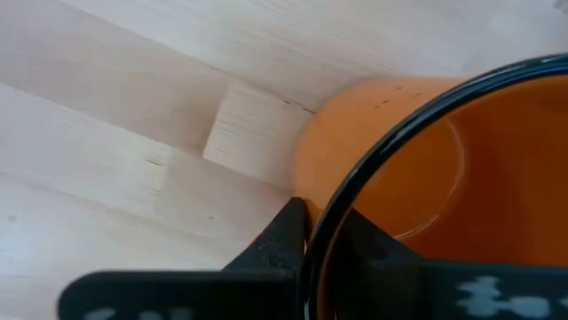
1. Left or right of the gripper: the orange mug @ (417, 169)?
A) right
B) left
A
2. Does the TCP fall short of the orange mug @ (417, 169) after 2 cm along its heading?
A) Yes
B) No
A
